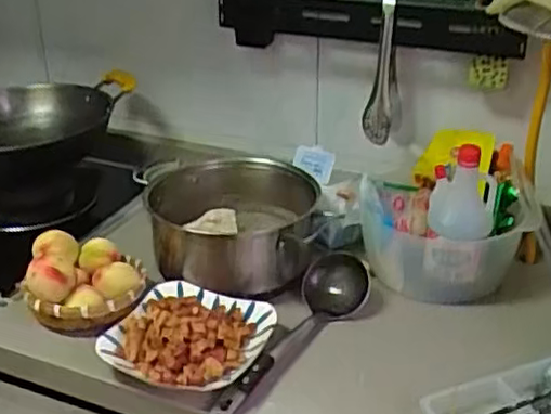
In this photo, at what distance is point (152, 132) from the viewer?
145.2cm

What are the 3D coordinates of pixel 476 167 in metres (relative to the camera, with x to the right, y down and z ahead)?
(0.262, -0.052, 0.943)

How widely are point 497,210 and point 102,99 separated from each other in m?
0.721

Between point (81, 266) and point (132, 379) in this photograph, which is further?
point (81, 266)

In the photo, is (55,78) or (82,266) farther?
(55,78)

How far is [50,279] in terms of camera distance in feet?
3.041

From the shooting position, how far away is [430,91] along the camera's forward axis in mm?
1234

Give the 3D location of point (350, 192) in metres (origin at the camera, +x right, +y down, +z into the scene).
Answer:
(0.111, -0.022, 1.082)

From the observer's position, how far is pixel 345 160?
1.290 metres

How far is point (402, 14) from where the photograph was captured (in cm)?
111.8

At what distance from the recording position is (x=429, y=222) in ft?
3.289

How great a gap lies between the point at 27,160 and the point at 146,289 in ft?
1.119

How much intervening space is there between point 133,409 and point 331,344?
265 mm

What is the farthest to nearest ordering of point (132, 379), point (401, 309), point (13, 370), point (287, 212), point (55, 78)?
point (55, 78) → point (287, 212) → point (401, 309) → point (13, 370) → point (132, 379)

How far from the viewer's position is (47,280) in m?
0.925

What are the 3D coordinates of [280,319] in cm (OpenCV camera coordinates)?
(0.7, 14.9, 97.1)

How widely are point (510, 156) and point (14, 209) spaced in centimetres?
80.1

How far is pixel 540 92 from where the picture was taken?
40.51 inches

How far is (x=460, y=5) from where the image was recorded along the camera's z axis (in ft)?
3.695

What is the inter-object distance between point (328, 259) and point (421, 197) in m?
0.162

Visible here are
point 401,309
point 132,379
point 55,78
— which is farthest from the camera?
point 55,78

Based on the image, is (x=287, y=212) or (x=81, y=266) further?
(x=287, y=212)

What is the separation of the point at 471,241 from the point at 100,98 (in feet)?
2.395
